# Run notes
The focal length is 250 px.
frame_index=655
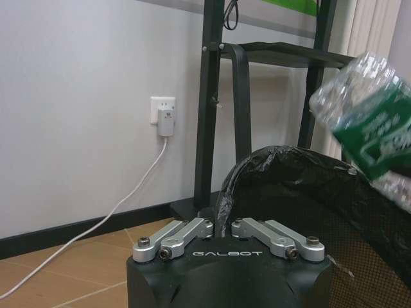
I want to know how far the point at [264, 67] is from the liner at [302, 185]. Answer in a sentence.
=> Taking depth into account, the point at [264, 67] and the liner at [302, 185] are 802 mm apart.
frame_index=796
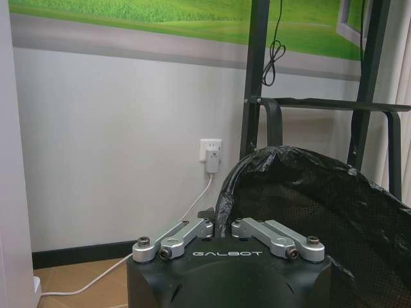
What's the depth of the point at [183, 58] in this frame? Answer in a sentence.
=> Along the camera's viewing axis, the point at [183, 58] is 842 mm out.
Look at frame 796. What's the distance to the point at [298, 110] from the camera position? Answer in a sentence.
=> Looking through the camera, the point at [298, 110] is about 1020 mm away.
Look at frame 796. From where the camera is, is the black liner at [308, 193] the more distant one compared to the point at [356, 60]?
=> no
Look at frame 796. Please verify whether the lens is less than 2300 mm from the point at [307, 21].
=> yes
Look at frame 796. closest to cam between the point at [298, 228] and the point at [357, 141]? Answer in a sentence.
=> Between the point at [298, 228] and the point at [357, 141], the one more in the foreground is the point at [298, 228].
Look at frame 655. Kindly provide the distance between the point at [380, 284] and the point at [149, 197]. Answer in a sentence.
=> As the crow flies, the point at [380, 284] to the point at [149, 197] is 719 mm.
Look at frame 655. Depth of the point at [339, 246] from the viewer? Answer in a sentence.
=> The distance from the camera to the point at [339, 246] is 276 mm.
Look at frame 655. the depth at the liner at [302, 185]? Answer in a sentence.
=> The camera sees the liner at [302, 185] at a depth of 281 mm.
